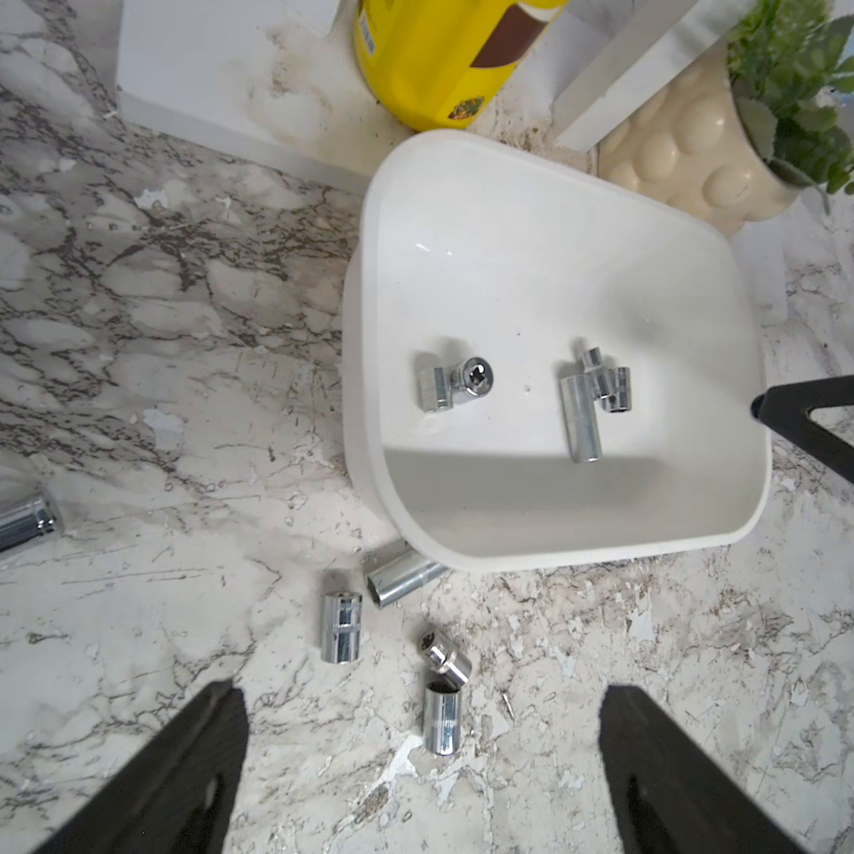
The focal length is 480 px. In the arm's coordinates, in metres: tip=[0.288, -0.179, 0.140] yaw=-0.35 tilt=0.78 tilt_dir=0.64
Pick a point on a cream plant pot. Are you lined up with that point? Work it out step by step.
Cream plant pot: at (682, 155)
Where the gripper would land if lowered vertically: (279, 603)
Offset right in the picture ≈ 0.184 m
Offset up in the picture ≈ 0.212 m
Picture right, in the arm's axes = (cos(yaw), sin(yaw)) = (cos(-0.35), sin(-0.35)) = (0.939, -0.343)
Picture up, in the arm's axes = (-sin(yaw), cos(yaw)) = (0.343, 0.939)
Move = offset right × picture right + offset up × picture up = 0.184 × (0.939, -0.343) + 0.212 × (0.343, 0.939) = (0.245, 0.136) m
Goal = tip + move = (0.288, -0.179) + (0.245, 0.136) = (0.533, -0.043) m
Length of the move = √(0.245² + 0.136²) = 0.280 m
Lined up (within 0.02 m)? 0.280 ≥ 0.02, so no
